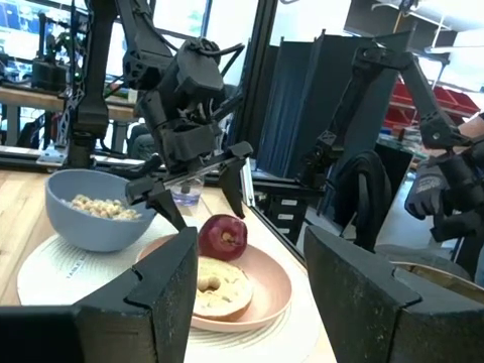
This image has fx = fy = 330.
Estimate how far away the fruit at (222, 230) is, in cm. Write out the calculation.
Actual span ≈ 5.9 cm
Opposite edges: (222, 215), (222, 260)
Apparent span = 260 - 215 = 45 px
Depth = focal length × actual span / apparent span = 330 × 5.9 / 45 = 43.3 cm
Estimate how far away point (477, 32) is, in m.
3.946
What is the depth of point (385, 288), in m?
0.064
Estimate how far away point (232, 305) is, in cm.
34.4
